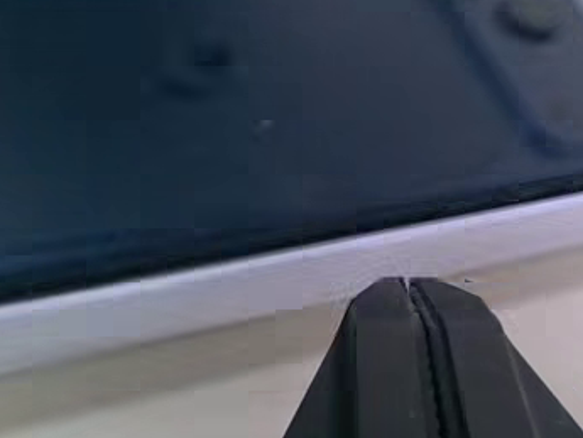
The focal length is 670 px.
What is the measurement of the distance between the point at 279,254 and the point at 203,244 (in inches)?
0.55

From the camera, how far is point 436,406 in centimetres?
6.6

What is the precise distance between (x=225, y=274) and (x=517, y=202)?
0.066 metres

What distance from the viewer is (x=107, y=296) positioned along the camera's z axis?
0.373 ft

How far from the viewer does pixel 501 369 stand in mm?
68

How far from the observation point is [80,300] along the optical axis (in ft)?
0.369

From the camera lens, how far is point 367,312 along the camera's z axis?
0.079 m

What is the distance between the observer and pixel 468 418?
0.062 meters

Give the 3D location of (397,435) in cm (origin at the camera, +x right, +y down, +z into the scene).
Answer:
(1.0, 2.0, 6.1)

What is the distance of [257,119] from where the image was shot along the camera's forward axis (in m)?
0.131

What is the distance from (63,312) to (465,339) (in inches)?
2.75

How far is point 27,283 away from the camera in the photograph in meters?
0.110

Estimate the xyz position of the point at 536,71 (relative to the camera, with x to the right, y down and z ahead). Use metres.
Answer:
(0.059, -0.036, 0.159)

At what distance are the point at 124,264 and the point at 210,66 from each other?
0.047m

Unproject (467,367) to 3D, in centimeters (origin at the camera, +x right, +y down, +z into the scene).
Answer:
(1.8, 1.5, 6.8)

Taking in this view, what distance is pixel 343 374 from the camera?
70 mm

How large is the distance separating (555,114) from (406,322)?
9.6 centimetres
